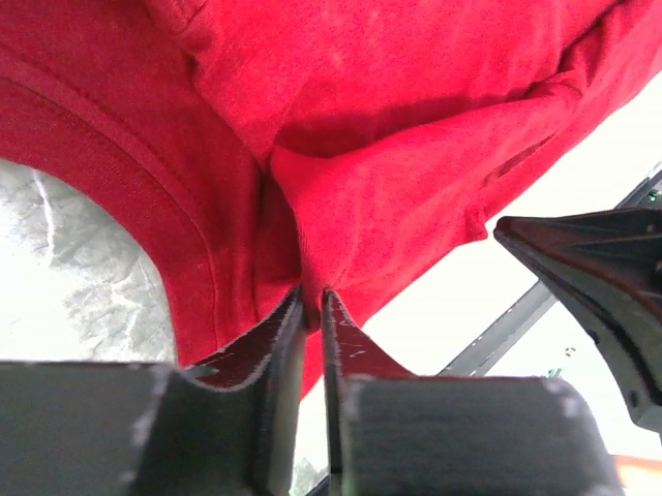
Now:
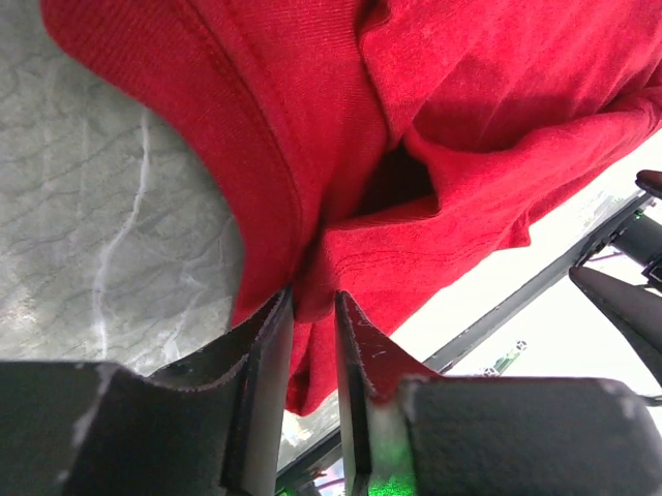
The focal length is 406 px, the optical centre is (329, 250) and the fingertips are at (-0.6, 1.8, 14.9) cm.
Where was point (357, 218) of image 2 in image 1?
[258, 230]
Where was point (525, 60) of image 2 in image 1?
[390, 73]
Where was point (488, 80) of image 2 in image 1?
[352, 95]
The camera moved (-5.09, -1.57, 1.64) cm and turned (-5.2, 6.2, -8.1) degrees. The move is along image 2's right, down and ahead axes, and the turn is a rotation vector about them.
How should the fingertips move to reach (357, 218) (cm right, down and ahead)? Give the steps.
Same point in image 1: (258, 230)
Lens distortion: small
With the camera's turn undone = (258, 230) rotated by (5.2, -6.2, 8.1) degrees = (217, 179)
Shift in x = 217 - 357 = -140 px
Pixels from centre = 217 - 329 = -112 px
Depth = (focal length * move right - pixels from centre * move ahead) / shift = (406 * (-5.09) - (-112) * 1.64) / (-140) = (-2066.54 - (-183.68)) / (-140) = -1882.86 / (-140) = 13.4 cm
Right of the camera = (x - centre x) * depth / focal length = (357 - 329) * 13.4 / 406 = 0.9 cm
Down from the camera = (y - centre y) * depth / focal length = (218 - 250) * 13.4 / 406 = -1.1 cm
From the fingertips = (right, down, depth) - fingertips = (0.9, -1.1, 13.4) - (-0.6, 1.8, 14.9) = (1.5, -2.9, -1.5) cm
Between the fingers? no
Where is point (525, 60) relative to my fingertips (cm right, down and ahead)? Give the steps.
Same point in image 1: (390, 73)
Lens distortion: small
With the camera's turn undone = (390, 73) rotated by (5.2, -6.2, 8.1) degrees = (375, 38)
Shift in x = 375 - 525 = -150 px
Pixels from centre = 375 - 329 = 46 px
Depth = (focal length * move right - pixels from centre * move ahead) / shift = (406 * (-5.09) - 46 * 1.64) / (-150) = (-2066.54 - 75.44) / (-150) = -2141.98 / (-150) = 14.3 cm
Right of the camera = (x - centre x) * depth / focal length = (525 - 329) * 14.3 / 406 = 6.9 cm
Down from the camera = (y - centre y) * depth / focal length = (60 - 250) * 14.3 / 406 = -6.7 cm
From the fingertips = (right, down, depth) - fingertips = (6.9, -6.7, 14.3) - (-0.6, 1.8, 14.9) = (7.5, -8.5, -0.6) cm
Between the fingers? no
